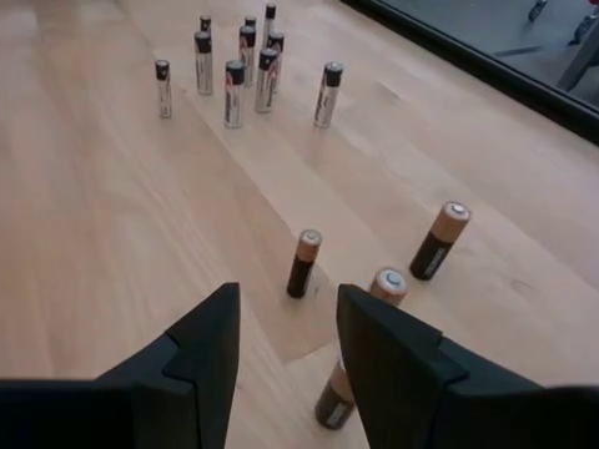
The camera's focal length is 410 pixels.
1. Shifting the small copper-topped dark battery at (454, 216) which way, right or left in the camera view, would widen the horizontal gap between it and the smallest battery at (164, 66)?
Right.
2. Of the right or left border of the picture, which does the smallest battery at (164, 66) sit nearer to?
Left.
3. Where should a text box go to avoid covering the small copper-topped dark battery at (454, 216), right or left?
Left.
4. If you index the photo as a matrix with rows counted from the top, does the smallest battery at (164, 66) sit in a later row than the small copper-topped dark battery at (454, 216)?
No.
